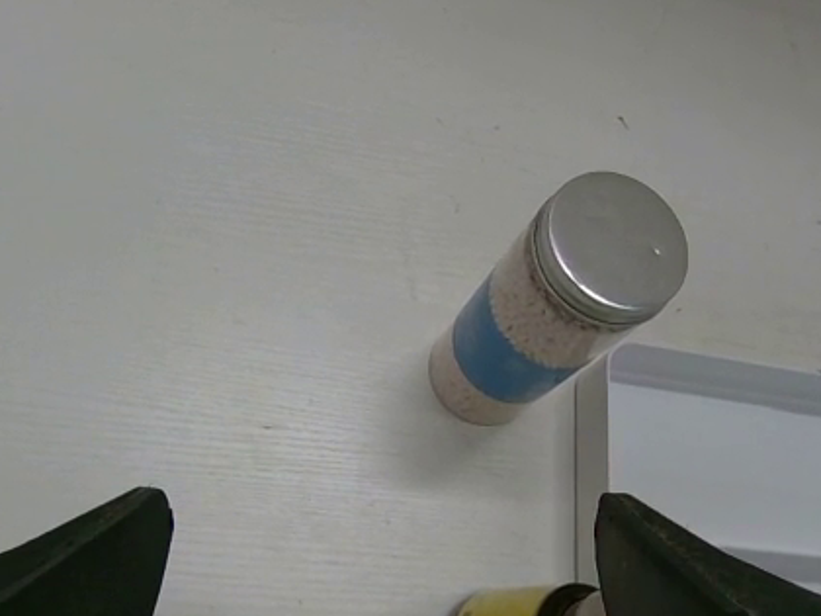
What's the remaining forward stroke to the blue jar near 558,298?
130mm.
to reach the blue jar near 558,298 do the jaws go right? Return a boolean.
True
